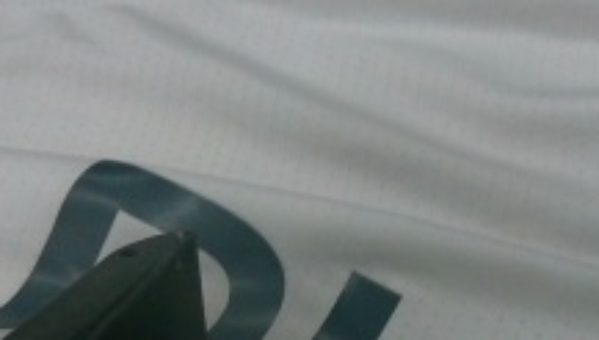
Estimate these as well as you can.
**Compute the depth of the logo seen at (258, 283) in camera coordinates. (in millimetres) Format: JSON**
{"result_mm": 108}

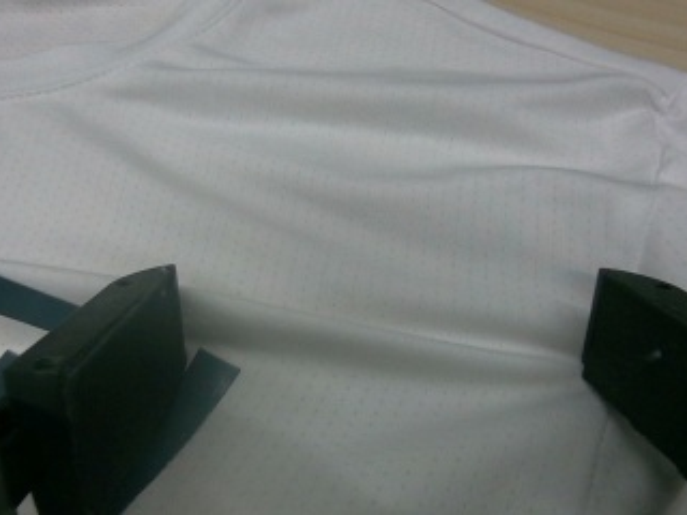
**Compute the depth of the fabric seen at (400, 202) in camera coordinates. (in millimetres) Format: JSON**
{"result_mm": 131}

